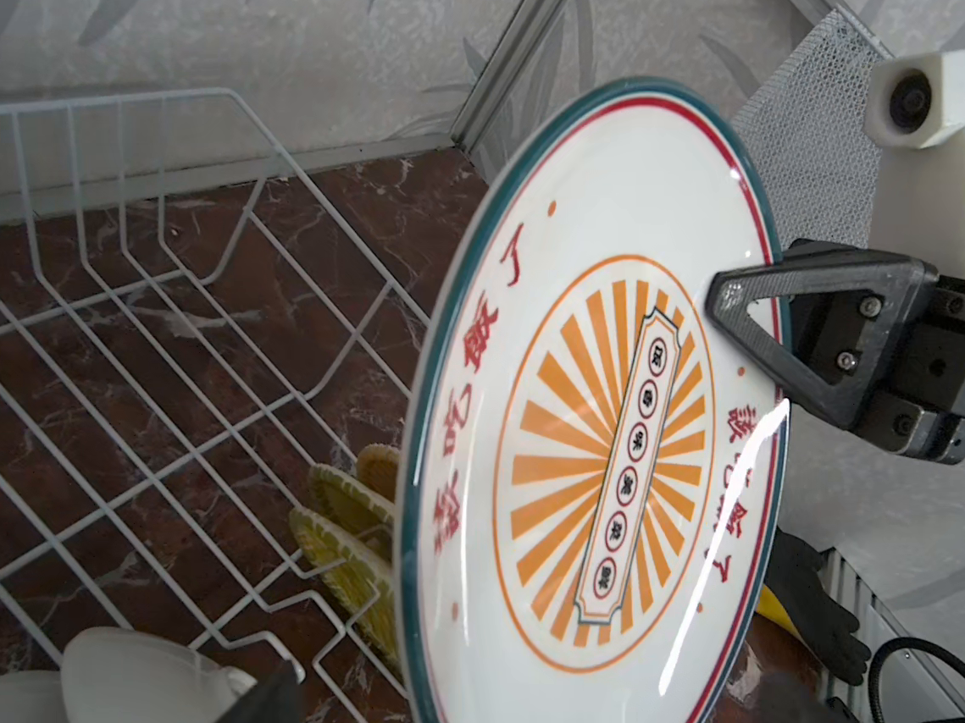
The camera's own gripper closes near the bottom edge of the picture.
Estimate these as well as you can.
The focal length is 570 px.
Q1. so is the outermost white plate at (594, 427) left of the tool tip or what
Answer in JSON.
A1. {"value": false}

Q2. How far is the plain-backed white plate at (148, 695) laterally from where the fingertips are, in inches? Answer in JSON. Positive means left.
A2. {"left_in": 5}

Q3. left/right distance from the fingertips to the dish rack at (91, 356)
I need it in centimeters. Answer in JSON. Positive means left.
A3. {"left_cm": 27}

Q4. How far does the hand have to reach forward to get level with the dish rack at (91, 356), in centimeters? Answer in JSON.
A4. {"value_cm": 26}

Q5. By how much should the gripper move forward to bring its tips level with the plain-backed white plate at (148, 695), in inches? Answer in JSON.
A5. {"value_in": 2}

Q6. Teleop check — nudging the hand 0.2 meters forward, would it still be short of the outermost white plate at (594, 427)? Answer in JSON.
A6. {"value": false}

